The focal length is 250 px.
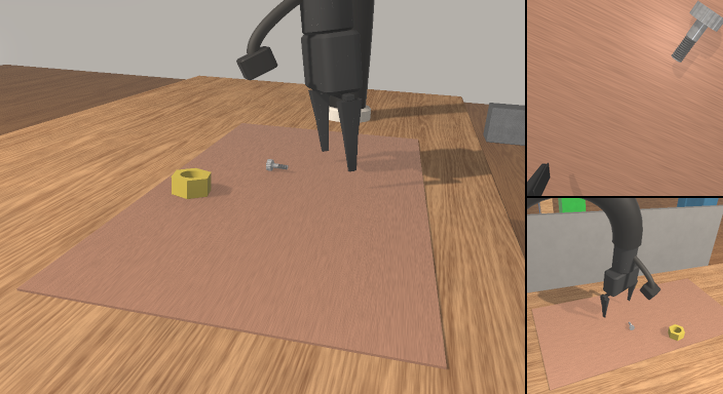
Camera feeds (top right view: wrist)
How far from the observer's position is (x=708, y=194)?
16.4 cm

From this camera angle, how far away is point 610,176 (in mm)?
164

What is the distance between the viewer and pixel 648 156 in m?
0.154

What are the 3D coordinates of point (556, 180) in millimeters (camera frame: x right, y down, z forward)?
(-46, 55, 169)

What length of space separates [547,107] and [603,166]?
0.052m

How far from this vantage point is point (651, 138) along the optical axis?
0.482 feet

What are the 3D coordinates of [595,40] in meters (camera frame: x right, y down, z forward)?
(-0.014, -0.028, 0.122)

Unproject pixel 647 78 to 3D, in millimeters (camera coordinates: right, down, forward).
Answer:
(12, -10, 129)

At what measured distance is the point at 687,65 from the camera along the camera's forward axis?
124 mm

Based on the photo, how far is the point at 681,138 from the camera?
14.5 centimetres

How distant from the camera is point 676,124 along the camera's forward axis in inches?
5.55

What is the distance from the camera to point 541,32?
12.3 cm

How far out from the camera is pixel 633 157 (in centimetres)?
15.5
